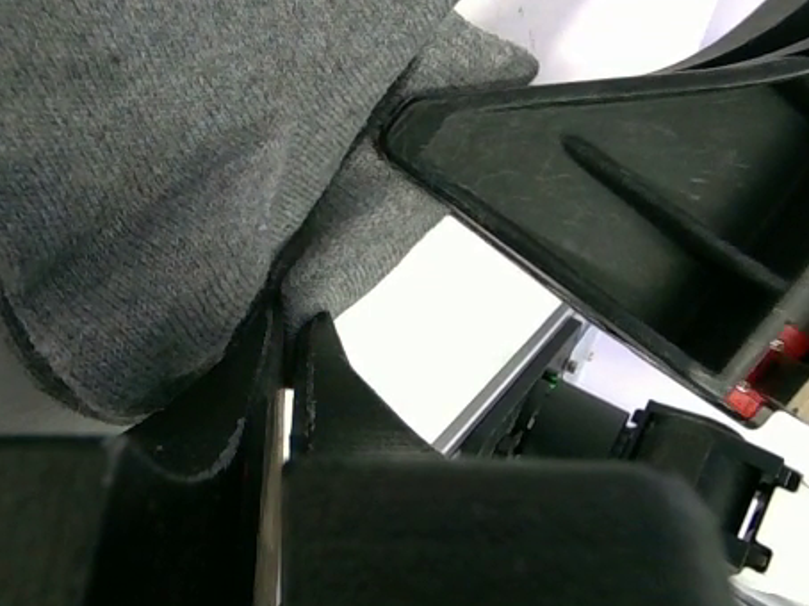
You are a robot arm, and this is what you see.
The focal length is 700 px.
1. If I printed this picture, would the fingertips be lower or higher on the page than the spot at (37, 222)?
In the picture, the fingertips appear lower than the spot at (37, 222).
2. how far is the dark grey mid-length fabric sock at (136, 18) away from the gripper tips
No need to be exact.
It's 3 inches.
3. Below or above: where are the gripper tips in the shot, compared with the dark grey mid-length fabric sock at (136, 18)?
The gripper tips appear below the dark grey mid-length fabric sock at (136, 18) in the shot.
